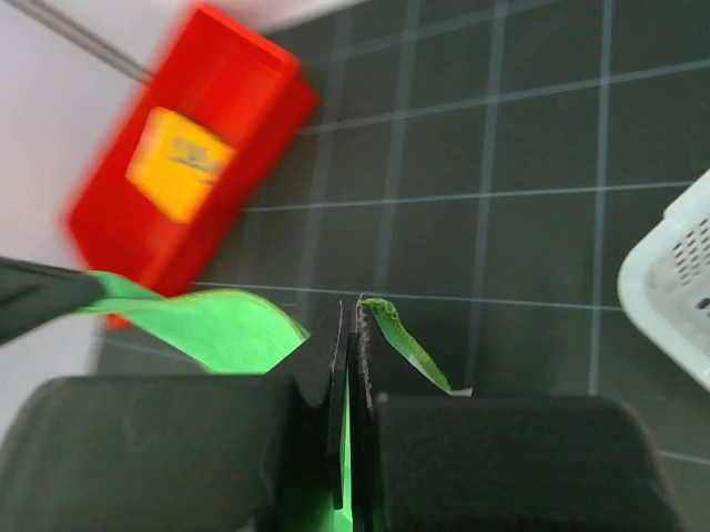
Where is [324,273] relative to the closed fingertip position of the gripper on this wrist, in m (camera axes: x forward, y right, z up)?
(0.394, -0.037, 0.009)

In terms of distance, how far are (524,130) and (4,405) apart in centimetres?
84.4

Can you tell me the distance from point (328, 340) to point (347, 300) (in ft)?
1.344

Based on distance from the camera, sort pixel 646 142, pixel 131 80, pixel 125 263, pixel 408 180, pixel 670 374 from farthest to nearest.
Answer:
pixel 131 80 → pixel 125 263 → pixel 408 180 → pixel 646 142 → pixel 670 374

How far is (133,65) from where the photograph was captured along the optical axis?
0.834 meters

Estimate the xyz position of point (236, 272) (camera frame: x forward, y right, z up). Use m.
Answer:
(0.626, -0.173, -0.009)

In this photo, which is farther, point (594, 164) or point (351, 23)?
point (351, 23)

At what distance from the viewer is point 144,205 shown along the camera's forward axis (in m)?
0.786

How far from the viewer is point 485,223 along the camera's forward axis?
0.450 m

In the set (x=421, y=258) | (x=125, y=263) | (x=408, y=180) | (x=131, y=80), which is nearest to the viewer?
(x=421, y=258)

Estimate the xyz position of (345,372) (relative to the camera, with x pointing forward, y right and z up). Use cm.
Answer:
(9.2, -0.2, -2.3)

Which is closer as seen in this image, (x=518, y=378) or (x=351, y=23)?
(x=518, y=378)

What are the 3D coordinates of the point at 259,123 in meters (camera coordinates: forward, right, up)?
(0.539, -0.122, 0.177)

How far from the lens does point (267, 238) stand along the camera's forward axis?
608 mm

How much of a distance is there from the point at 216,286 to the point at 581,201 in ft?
1.603

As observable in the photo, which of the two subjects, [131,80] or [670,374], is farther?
[131,80]

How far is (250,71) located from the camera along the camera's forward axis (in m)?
0.716

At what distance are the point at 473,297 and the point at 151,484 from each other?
1.414ft

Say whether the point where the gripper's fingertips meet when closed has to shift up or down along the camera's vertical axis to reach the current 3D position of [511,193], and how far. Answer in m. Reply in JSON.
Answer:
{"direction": "up", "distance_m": 0.092}

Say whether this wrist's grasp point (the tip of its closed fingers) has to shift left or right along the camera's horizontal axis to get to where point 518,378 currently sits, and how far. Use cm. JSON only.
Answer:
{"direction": "right", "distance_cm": 15.2}

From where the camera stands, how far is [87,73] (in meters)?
0.774

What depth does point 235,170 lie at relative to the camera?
0.559 m

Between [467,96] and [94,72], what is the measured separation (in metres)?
0.692

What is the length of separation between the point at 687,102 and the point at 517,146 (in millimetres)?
145

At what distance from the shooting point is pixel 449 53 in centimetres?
52.4

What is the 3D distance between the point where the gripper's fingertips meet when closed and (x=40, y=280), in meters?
0.232

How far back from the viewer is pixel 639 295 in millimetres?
275
